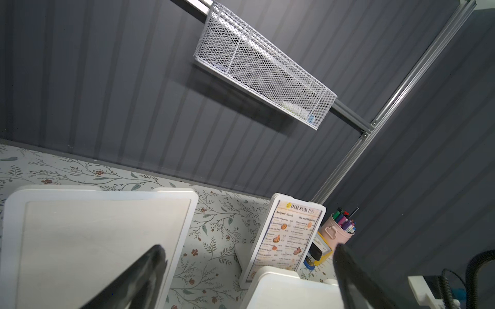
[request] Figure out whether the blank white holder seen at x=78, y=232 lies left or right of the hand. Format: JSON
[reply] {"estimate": "left"}
